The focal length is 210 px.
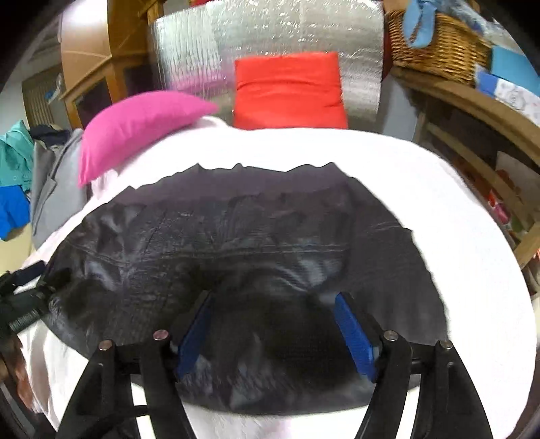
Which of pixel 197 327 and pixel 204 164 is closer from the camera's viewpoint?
pixel 197 327

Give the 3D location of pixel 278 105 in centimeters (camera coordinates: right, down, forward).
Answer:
(1.5, -42.7, 57.7)

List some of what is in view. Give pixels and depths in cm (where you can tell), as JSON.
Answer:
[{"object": "white bed cover", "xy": [439, 203], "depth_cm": 29.6}, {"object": "basket", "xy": [435, 44]}, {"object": "silver foil sheet", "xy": [270, 34]}, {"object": "jacket", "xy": [236, 243], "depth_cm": 20.4}]

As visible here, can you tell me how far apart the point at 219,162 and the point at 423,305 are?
0.451 meters

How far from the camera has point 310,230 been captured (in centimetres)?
20.8

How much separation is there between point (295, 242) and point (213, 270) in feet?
0.267

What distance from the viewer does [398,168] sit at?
14.81 inches

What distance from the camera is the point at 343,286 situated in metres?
0.163

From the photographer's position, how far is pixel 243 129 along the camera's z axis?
0.598 m

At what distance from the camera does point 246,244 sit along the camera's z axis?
7.94 inches

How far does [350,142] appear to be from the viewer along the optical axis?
0.470 metres

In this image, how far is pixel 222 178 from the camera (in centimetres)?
32.4

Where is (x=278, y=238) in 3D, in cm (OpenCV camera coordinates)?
(0.4, 0.1, 20.4)

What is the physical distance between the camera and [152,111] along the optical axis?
378 mm

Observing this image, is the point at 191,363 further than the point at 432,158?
No

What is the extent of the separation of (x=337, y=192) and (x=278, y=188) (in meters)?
0.080

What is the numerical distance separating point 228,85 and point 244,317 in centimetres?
89.9

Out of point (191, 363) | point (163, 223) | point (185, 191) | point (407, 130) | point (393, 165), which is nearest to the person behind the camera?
point (191, 363)
